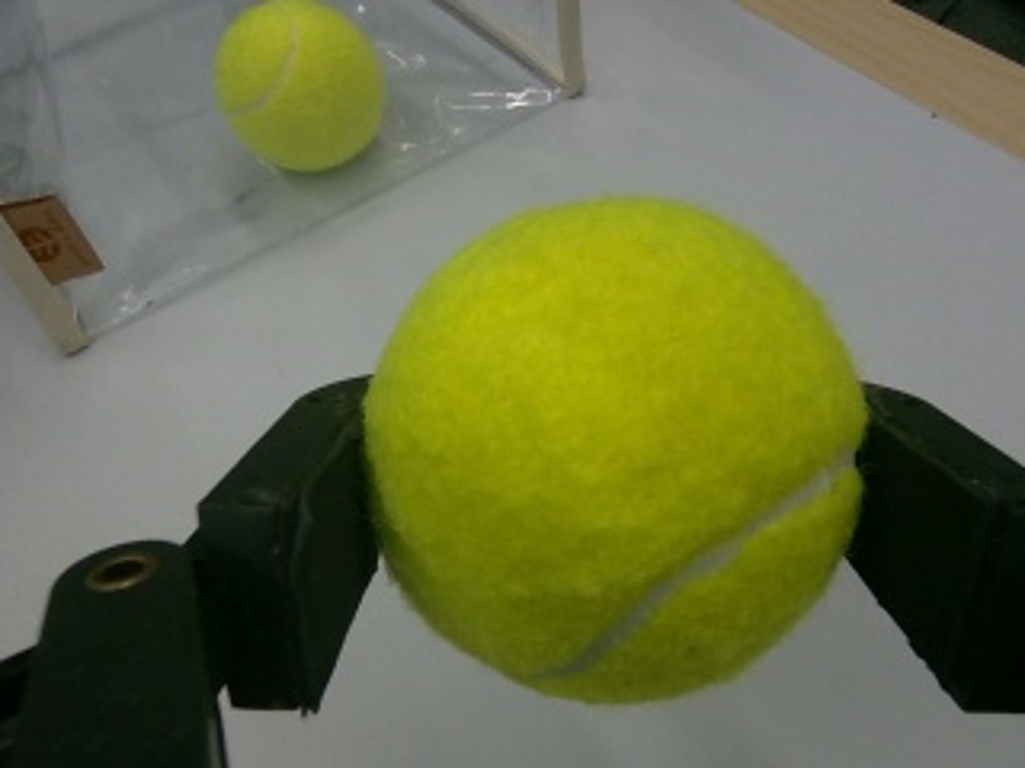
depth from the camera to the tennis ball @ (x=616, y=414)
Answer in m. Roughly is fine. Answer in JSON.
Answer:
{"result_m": 0.07}
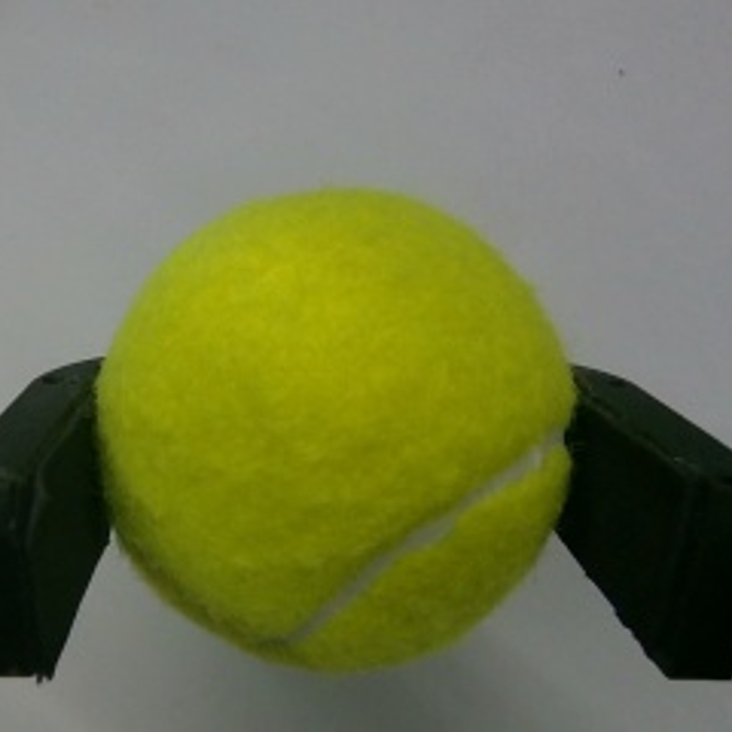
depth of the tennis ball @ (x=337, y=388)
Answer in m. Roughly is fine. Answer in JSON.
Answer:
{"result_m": 0.07}
